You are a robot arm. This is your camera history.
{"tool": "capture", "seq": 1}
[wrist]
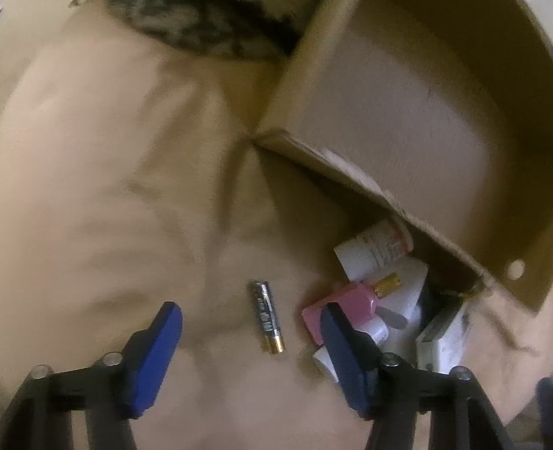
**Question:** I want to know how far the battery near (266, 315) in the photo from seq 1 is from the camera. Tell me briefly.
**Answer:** Looks like 14.4 centimetres.

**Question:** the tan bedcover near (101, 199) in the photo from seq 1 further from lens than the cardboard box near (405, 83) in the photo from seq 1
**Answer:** No.

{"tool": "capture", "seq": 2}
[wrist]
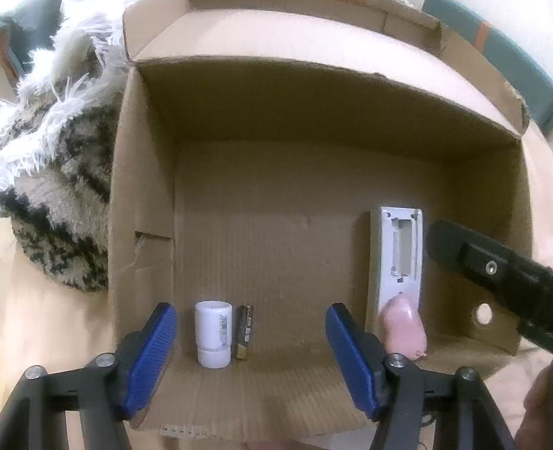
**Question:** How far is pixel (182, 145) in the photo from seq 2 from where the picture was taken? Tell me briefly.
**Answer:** Estimated at 20.0 centimetres.

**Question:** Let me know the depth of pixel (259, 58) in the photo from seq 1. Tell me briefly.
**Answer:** Pixel (259, 58) in the photo from seq 1 sits about 15.9 centimetres away.

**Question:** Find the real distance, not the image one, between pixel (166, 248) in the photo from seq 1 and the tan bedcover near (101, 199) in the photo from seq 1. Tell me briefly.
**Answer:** Roughly 4.6 centimetres in a straight line.

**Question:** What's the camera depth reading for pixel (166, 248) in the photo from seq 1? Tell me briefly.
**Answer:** That's 13.1 centimetres.

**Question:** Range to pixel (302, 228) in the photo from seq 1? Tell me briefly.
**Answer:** The depth is 15.8 centimetres.

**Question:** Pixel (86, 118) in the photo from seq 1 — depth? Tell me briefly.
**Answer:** It's 12.3 centimetres away.

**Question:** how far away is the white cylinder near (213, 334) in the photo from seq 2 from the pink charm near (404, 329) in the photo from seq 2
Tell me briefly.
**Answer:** Roughly 14.4 centimetres in a straight line.

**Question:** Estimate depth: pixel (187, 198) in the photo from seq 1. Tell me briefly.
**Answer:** Roughly 13.8 centimetres from the viewpoint.

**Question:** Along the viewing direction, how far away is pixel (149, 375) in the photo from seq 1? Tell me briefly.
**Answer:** That's 6.8 centimetres.

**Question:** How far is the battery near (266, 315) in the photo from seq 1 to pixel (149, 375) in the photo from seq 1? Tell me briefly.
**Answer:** approx 8.3 centimetres

